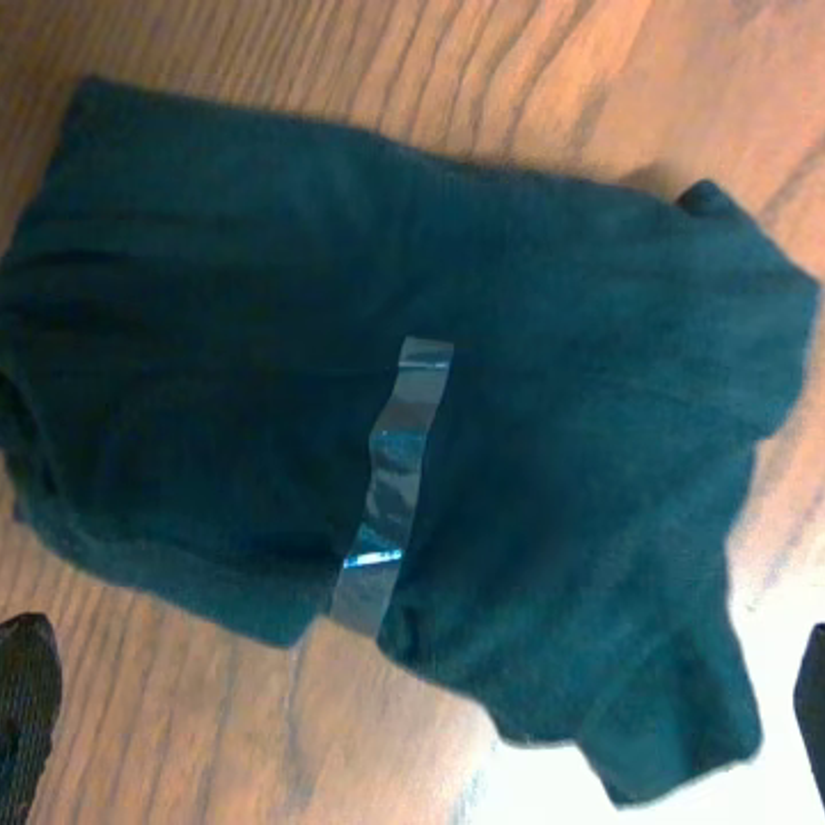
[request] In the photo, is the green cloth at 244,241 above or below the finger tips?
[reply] The green cloth at 244,241 appears above the finger tips in the photo.
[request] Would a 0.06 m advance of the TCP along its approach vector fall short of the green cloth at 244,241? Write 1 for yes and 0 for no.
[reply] 1
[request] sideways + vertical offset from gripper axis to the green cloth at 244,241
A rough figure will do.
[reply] Move 0.04 m to the left and 0.04 m up.
